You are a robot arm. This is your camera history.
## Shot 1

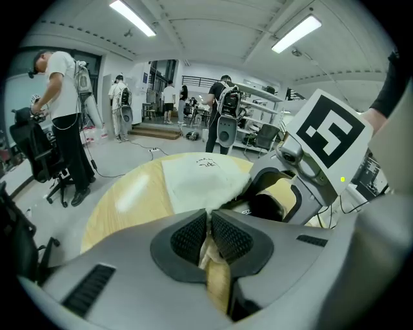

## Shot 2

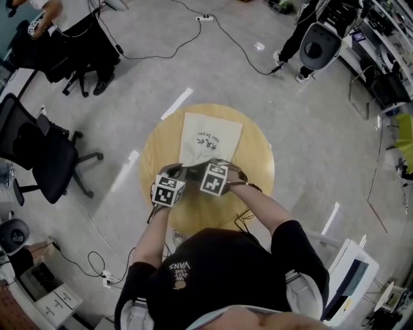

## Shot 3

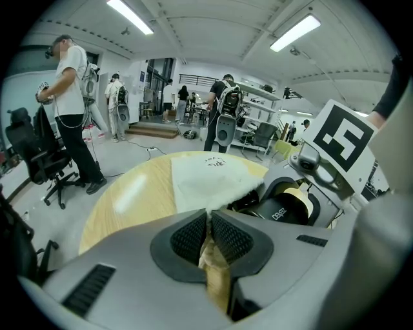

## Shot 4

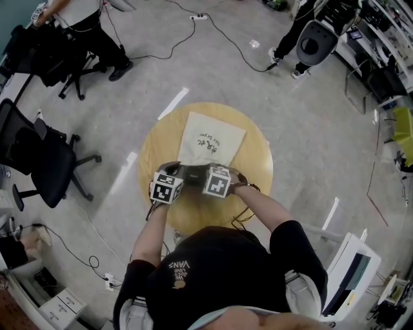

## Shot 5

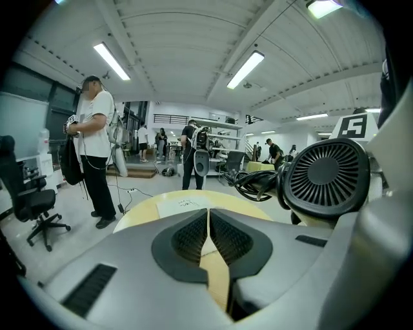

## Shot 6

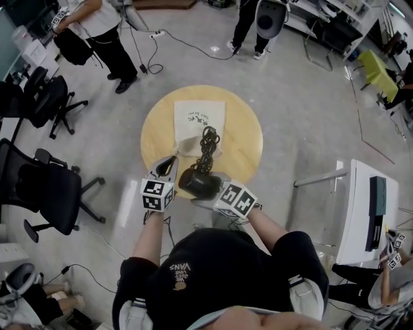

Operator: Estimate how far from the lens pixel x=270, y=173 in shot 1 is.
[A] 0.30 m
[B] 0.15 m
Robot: [B] 0.15 m
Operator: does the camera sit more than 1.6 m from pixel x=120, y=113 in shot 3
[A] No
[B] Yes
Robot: [B] Yes
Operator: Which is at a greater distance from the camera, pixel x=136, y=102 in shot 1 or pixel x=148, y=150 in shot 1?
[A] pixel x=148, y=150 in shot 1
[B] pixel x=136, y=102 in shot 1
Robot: [B] pixel x=136, y=102 in shot 1
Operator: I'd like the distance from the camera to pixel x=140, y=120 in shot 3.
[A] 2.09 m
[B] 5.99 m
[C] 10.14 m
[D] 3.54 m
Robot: [D] 3.54 m
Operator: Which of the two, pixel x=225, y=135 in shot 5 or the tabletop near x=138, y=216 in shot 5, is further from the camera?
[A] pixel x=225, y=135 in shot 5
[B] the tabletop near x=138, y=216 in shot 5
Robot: [A] pixel x=225, y=135 in shot 5
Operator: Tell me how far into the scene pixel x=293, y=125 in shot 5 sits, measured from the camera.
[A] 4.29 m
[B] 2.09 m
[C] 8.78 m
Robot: [A] 4.29 m
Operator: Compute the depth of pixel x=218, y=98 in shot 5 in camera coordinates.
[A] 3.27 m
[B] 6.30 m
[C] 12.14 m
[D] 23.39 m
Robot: [A] 3.27 m
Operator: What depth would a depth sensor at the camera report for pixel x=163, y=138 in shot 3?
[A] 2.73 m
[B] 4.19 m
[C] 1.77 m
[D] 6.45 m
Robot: [A] 2.73 m
